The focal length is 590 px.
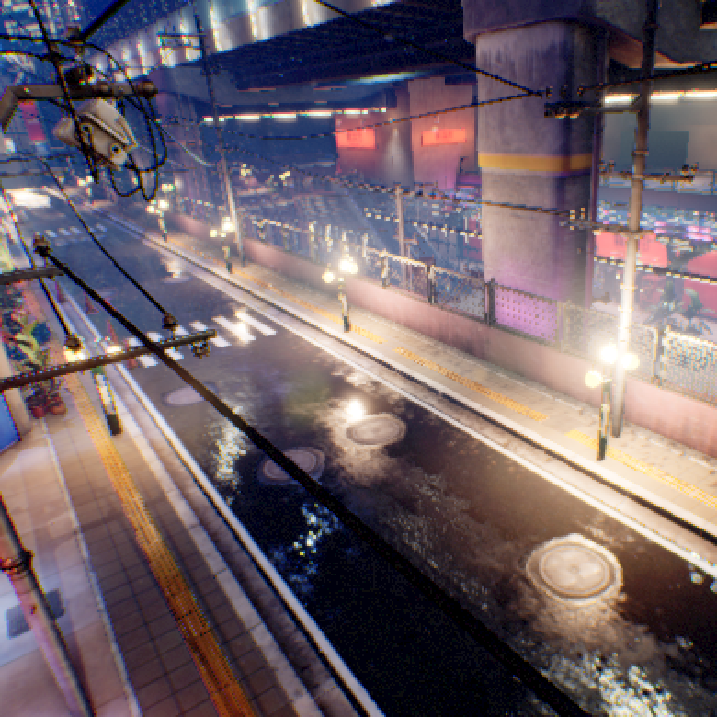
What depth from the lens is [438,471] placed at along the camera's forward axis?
37.5 ft

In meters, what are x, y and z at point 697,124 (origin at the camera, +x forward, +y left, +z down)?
(50.13, -30.85, -21.25)

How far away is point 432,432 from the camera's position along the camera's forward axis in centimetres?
1284

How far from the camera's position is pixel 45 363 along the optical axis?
1575 centimetres

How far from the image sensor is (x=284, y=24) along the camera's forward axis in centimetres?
2516

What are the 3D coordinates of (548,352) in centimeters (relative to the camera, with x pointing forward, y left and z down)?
(1335, -453, -14)

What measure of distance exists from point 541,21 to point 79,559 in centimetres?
1404

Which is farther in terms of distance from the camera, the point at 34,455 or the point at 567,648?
the point at 34,455

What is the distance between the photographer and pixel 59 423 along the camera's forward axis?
48.9 ft

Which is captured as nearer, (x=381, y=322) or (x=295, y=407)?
(x=295, y=407)

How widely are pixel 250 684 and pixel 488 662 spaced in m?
2.95

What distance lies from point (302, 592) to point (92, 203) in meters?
54.5

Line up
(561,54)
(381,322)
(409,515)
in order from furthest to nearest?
1. (381,322)
2. (561,54)
3. (409,515)

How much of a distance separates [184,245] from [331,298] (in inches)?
614

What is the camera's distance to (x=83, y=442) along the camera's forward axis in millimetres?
13887

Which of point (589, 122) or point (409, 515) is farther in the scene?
point (589, 122)

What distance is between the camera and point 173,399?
16.0m

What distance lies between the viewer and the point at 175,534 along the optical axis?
10.4 m

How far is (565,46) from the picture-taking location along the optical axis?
12759 millimetres

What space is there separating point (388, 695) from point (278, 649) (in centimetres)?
158

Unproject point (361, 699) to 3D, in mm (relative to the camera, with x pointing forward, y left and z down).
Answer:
(7101, -71, 4169)

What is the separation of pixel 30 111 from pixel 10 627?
8311 cm

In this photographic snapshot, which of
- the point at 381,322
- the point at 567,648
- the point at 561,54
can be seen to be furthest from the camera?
the point at 381,322
